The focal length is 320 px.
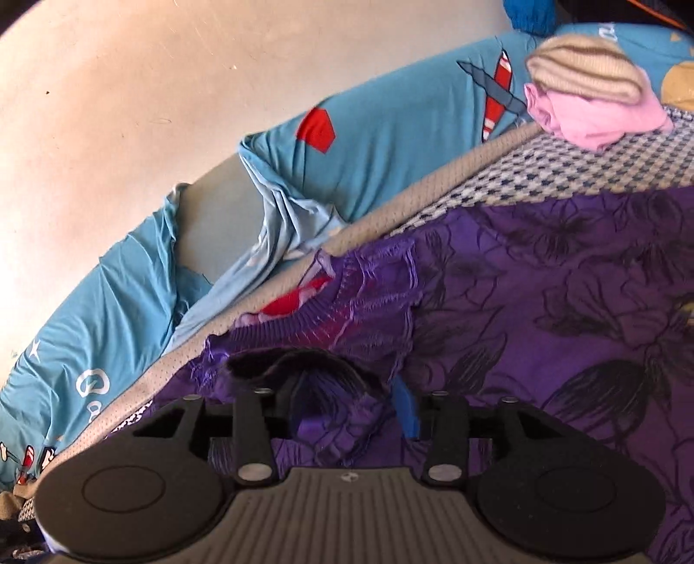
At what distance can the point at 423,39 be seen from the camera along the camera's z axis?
41.3 cm

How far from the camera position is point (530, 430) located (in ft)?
0.237

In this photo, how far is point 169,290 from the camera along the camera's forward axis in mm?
340

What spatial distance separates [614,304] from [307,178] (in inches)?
13.37

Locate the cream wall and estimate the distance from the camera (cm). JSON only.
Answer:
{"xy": [130, 109], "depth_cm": 32.0}

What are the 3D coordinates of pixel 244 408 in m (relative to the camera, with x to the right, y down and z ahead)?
(-0.029, 0.030, 0.084)

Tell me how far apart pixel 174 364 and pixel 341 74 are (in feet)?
1.556

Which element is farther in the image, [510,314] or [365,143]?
[365,143]

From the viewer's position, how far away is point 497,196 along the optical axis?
31.2 cm

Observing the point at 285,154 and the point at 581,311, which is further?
the point at 285,154

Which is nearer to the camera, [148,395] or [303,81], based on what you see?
[148,395]

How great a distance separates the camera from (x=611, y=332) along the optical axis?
0.456 ft

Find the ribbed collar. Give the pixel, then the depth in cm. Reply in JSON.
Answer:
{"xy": [304, 317], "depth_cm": 28.5}

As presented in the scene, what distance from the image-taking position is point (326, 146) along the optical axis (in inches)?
14.34

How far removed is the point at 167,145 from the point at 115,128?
9.5 cm

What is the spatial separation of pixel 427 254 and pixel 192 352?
0.930ft

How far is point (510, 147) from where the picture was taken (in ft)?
1.257

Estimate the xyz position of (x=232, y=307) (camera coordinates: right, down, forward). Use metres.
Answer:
(-0.134, 0.009, 0.356)

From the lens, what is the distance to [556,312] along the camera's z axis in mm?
175
